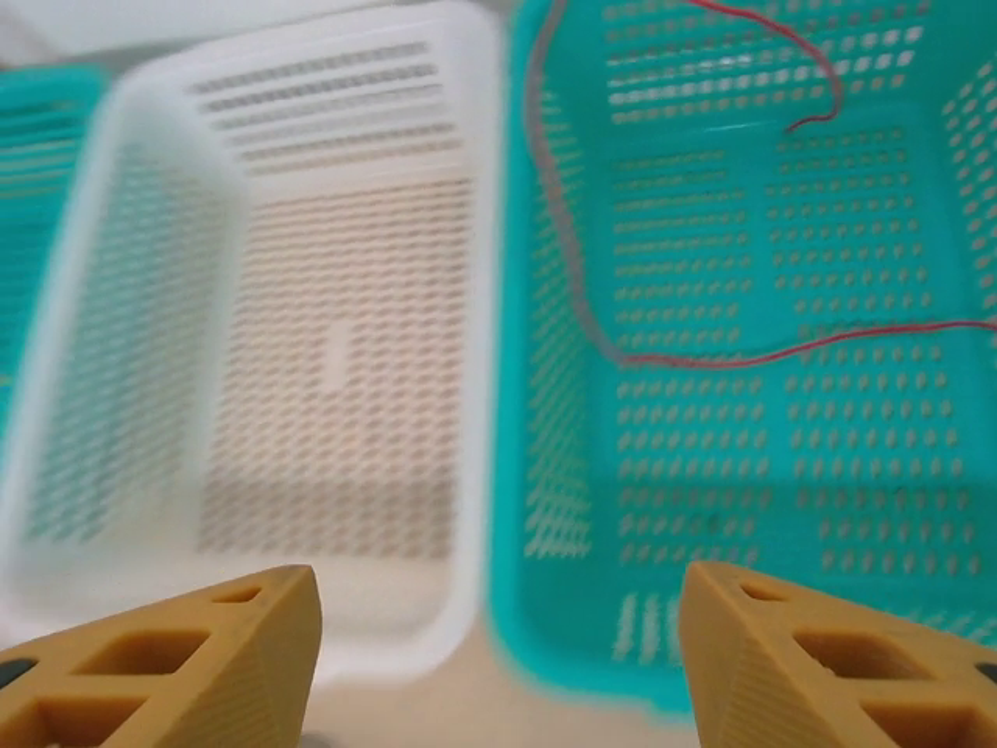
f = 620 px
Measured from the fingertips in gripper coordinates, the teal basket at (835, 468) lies 0.173 m to the right, 0.115 m down and 0.193 m forward.
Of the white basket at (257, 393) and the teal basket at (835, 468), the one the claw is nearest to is the teal basket.
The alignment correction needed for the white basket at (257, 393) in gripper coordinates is 0.165 m to the left and 0.128 m down.
